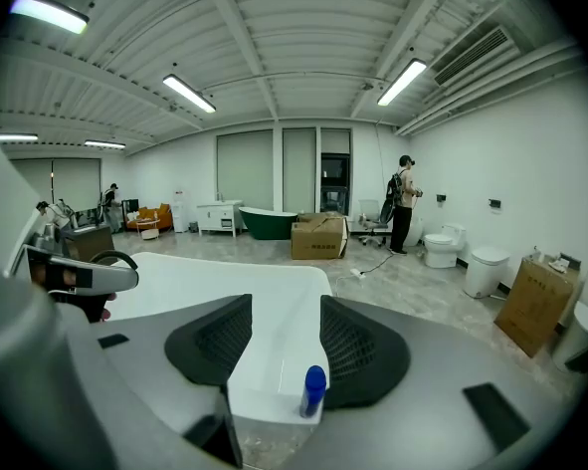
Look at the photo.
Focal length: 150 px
[request] Work out how far point (x=203, y=130) is from the camera's viewpoint. (Unit: m)
[reply] ~3.11m
[request] From where this photo was taken, how far away is point (x=273, y=229) (m)?
[reply] ~3.02m
[request] What's nearer the camera in this picture, point (x=298, y=198) or point (x=415, y=246)?
[reply] point (x=415, y=246)
[request] Guess how far point (x=155, y=228) is from the lens. (Unit: m)
[reply] ~3.11m
[request] Can you estimate how far point (x=273, y=229) is from point (x=203, y=130) (m)?
[reply] ~3.30m
[request] What's the camera depth reading for point (x=364, y=186) (m)?
[reply] ~3.21m
[request] Can you estimate how far point (x=364, y=186) is from point (x=415, y=246) (m)?
[reply] ~1.70m
